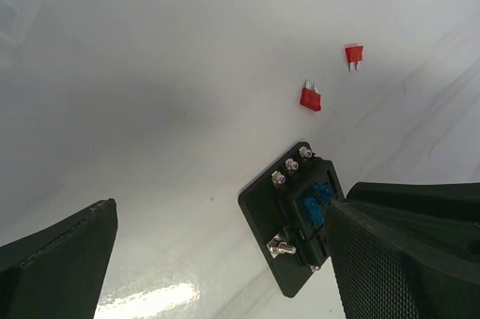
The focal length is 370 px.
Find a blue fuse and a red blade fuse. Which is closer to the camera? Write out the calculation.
Blue fuse: at (310, 205), depth ≈ 23.1 cm
Red blade fuse: at (310, 97), depth ≈ 25.9 cm
Compare the depths: 23.1 < 25.9
Closer: blue fuse
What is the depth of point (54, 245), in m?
0.098
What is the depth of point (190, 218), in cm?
20.4
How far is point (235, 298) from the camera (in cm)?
22.5
